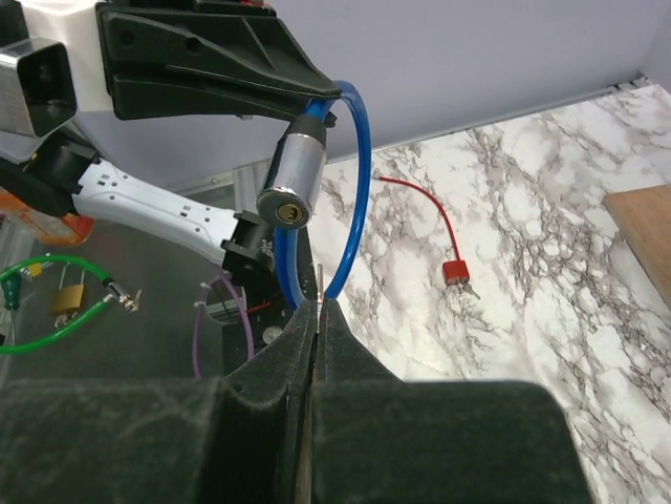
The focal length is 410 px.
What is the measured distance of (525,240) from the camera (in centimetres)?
63.1

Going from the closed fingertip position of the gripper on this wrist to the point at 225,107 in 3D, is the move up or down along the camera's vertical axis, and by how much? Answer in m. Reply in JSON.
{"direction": "up", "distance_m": 0.105}

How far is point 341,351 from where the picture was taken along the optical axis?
0.094 m

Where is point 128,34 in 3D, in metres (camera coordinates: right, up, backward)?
(-0.107, 0.113, -0.208)

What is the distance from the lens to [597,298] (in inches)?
22.20

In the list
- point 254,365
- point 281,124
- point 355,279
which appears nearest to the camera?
point 254,365

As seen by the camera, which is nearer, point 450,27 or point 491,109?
point 450,27

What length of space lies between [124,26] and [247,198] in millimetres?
576

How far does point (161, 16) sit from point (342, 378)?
222 millimetres

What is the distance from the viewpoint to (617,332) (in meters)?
0.535

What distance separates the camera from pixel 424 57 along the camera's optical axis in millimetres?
706

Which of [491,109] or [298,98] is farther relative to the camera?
[491,109]

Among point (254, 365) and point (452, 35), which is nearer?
point (254, 365)

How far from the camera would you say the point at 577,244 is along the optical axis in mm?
614

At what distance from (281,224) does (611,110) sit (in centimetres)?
81.9

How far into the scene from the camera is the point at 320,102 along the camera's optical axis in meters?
0.224

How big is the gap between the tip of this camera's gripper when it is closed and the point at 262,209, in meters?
0.053

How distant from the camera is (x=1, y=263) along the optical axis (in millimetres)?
782

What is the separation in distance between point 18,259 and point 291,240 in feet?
2.666

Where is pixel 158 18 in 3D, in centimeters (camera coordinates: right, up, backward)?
(-9.4, 12.4, -21.4)

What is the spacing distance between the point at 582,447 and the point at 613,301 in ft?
0.670

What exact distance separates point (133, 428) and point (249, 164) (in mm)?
836

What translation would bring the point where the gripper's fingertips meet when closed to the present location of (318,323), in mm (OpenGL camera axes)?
(0, 0, 32)

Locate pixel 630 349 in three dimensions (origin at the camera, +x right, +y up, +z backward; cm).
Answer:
(37.4, -12.1, -52.1)

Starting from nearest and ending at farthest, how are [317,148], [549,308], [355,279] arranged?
[317,148] < [549,308] < [355,279]

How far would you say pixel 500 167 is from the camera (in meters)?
0.721

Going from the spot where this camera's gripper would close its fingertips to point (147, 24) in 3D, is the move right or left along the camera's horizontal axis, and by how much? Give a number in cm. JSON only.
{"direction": "left", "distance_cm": 9.1}
